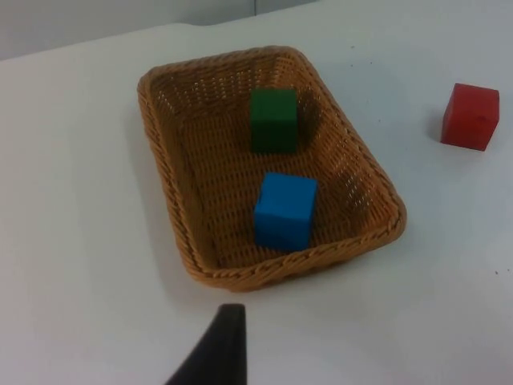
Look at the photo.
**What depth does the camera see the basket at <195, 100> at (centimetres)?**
Along the camera's viewing axis, the basket at <195, 100> is 57.4 cm out.

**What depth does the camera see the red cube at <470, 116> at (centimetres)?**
Along the camera's viewing axis, the red cube at <470, 116> is 52.7 cm out.

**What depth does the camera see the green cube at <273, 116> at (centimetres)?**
Along the camera's viewing axis, the green cube at <273, 116> is 50.5 cm out.

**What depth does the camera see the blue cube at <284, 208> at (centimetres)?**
Along the camera's viewing axis, the blue cube at <284, 208> is 42.7 cm out.

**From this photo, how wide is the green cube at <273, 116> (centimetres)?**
The green cube at <273, 116> measures 4.8 cm across.

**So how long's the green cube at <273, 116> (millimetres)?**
The estimate for the length of the green cube at <273, 116> is 67 mm.

